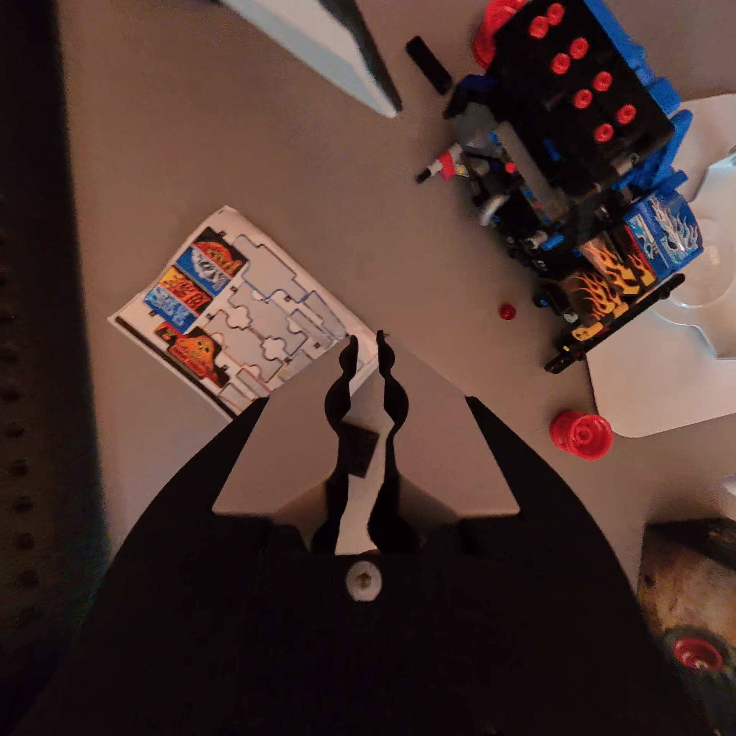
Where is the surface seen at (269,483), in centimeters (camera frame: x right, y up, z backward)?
(-2.2, -2.6, -6.9)

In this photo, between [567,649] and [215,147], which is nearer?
[567,649]

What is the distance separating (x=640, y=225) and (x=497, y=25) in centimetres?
16.5

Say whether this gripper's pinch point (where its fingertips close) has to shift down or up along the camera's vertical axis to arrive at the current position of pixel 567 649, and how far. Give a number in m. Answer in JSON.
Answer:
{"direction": "down", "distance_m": 0.054}

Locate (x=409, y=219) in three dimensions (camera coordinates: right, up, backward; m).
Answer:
(0.028, 0.102, -0.212)

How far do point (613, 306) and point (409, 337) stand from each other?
4.53 inches

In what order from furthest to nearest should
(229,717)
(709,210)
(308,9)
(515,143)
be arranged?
(709,210), (515,143), (308,9), (229,717)

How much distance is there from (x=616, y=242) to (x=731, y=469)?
0.734 feet

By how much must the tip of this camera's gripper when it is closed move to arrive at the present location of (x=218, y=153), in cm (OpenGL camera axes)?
(-9.8, 12.5, -4.9)

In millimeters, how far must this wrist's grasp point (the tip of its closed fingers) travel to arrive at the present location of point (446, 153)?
141

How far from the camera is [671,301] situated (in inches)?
8.59

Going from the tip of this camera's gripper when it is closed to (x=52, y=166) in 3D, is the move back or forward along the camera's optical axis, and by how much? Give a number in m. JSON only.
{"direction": "forward", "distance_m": 0.032}

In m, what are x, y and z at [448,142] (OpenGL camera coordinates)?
(0.055, 0.155, -0.212)

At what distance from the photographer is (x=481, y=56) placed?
0.21 metres

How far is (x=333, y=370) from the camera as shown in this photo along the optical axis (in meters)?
0.11

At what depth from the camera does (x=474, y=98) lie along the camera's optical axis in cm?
16.0

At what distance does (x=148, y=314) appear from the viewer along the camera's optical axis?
20.0 centimetres

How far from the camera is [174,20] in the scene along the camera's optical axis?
0.645ft

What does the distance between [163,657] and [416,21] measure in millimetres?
324

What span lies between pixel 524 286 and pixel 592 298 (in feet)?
0.19

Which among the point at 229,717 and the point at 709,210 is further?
the point at 709,210

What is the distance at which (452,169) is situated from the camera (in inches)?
8.05

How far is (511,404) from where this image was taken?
0.725ft

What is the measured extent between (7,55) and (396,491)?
308mm

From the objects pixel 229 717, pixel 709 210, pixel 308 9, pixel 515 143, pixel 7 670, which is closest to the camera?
pixel 229 717

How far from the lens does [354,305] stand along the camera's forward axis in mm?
211

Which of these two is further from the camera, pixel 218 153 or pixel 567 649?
pixel 218 153
